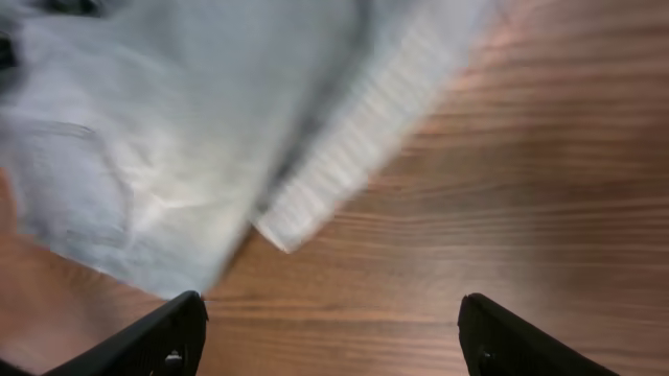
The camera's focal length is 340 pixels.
what is distance between point (18, 128) and point (79, 341)
Use millimetres.
316 millimeters
Distance of point (18, 128) from the lens, in millimetres?
375 millimeters
Is point (320, 17) less than 290 millimeters out from the lens?
Yes
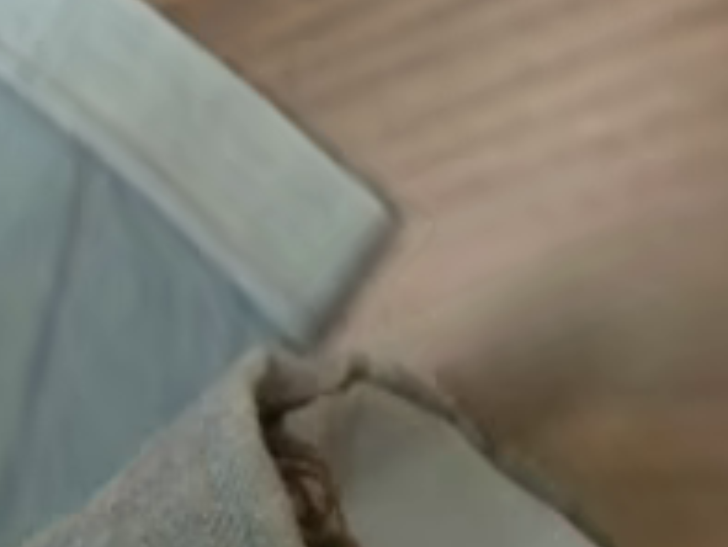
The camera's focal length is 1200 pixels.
what is distance between point (160, 49) and point (42, 367)
Use millimetres.
79 millimeters
Distance of point (652, 486) from the lens, in millimetres?
261 millimeters
Is point (548, 389) less than 400 millimeters out from the lens?
Yes
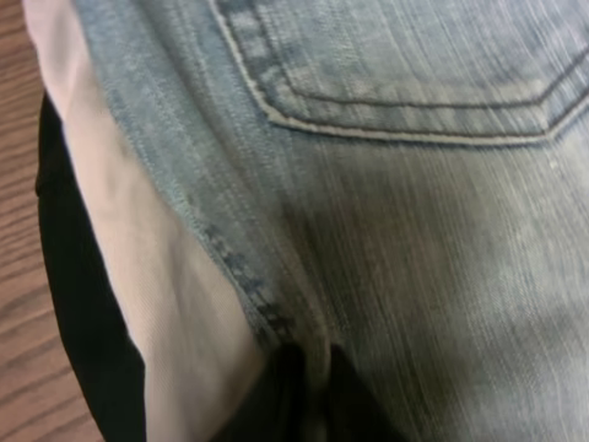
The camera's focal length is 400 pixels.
what is distance between point (22, 383) and point (417, 160)
Use millimetres.
166 millimeters
Distance of point (43, 318) from the lens, in millimetres?
155 millimeters
Is point (71, 350) less than 300 millimeters out from the lens?
Yes
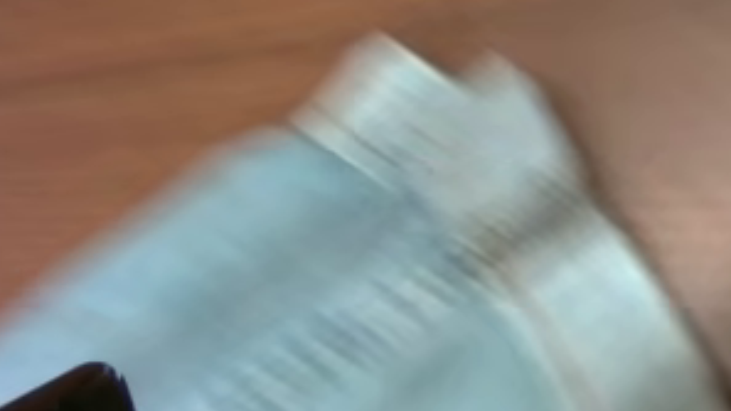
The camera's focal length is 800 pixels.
what is distance between point (264, 183) and point (670, 23)
Use millimetres.
126 millimeters
Distance of point (92, 193) from the lens, in millimetres?
280 millimeters
Is point (185, 104) less than 140 millimeters out from the lens?
No
